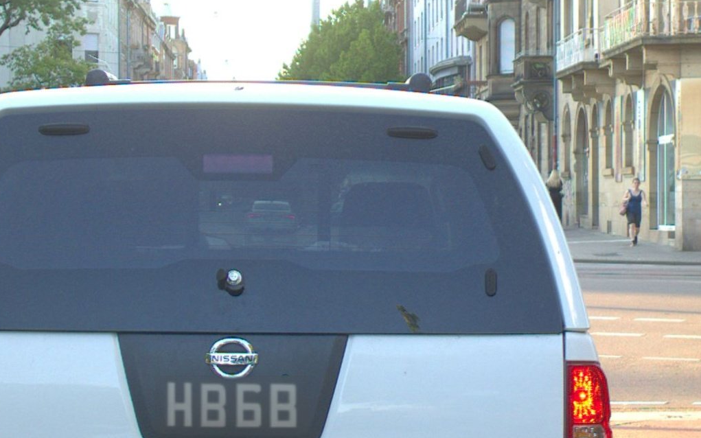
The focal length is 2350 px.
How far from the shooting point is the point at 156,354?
17.1 ft

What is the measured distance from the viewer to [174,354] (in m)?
5.21

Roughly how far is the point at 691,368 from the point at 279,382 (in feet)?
45.0

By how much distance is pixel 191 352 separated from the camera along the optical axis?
523 centimetres

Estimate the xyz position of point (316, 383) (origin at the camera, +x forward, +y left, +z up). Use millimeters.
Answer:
(5242, 74, -364)

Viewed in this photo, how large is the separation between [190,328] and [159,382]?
14 cm

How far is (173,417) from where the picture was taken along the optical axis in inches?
206

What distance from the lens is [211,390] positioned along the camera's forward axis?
5.21m

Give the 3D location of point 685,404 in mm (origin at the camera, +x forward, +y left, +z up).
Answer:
(15436, -2198, -1208)

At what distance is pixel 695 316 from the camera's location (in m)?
24.1

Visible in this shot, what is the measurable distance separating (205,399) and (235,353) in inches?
10.1

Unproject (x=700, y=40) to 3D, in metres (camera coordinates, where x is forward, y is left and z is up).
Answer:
(51.23, -7.63, 3.87)

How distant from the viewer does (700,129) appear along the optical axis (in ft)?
170

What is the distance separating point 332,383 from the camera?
204 inches

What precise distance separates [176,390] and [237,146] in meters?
0.59

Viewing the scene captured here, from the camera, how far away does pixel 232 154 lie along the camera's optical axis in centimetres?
538
